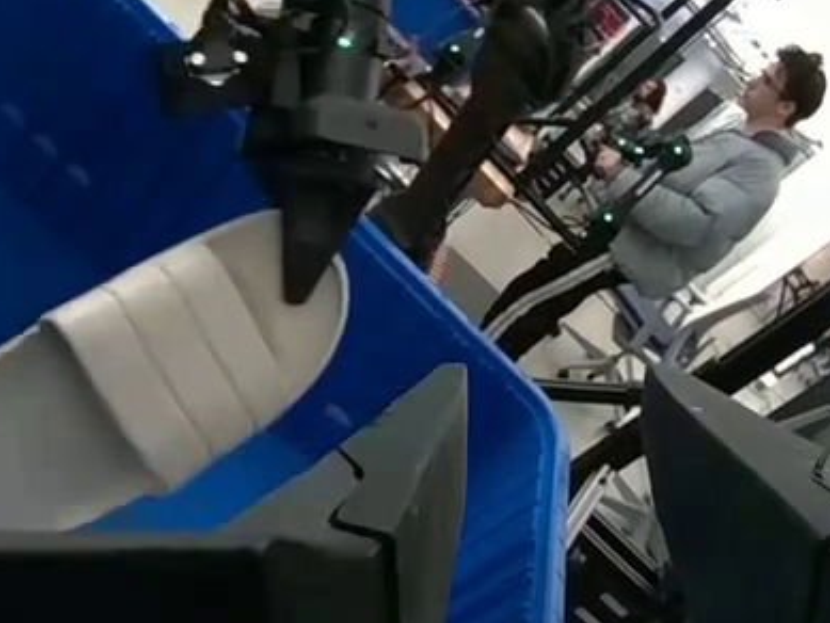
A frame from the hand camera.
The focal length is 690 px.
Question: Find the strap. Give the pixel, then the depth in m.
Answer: (195, 353), 0.335 m

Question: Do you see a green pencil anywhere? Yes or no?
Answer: No.

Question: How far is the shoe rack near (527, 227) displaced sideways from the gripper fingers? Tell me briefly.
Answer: I can't spot any shoe rack.

